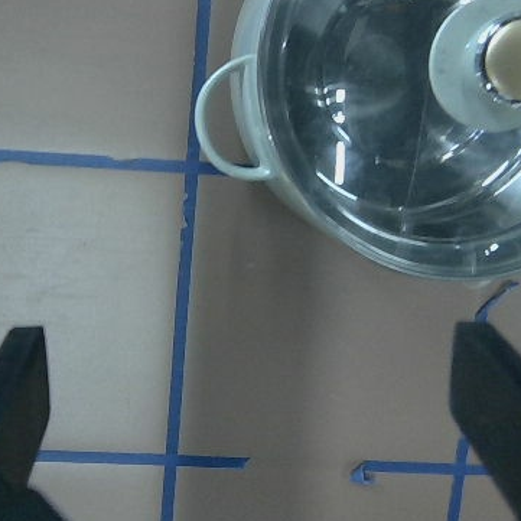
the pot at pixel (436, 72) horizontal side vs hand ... right
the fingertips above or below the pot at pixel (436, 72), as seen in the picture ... below
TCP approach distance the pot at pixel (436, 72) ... 20 cm
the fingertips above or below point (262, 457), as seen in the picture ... above
